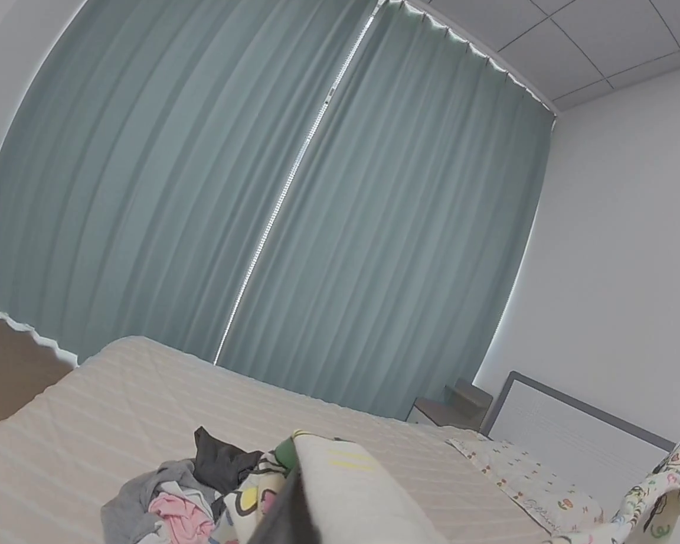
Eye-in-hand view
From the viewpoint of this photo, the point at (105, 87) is one hundred twenty-six centimetres away.
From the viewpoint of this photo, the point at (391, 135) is one hundred seventy centimetres away.
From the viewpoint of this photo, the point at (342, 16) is one hundred fifty-seven centimetres away.
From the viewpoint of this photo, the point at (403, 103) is one hundred seventy-one centimetres away.
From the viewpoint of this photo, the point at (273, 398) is one hundred sixteen centimetres away.
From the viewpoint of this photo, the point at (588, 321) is one hundred thirty-five centimetres away.
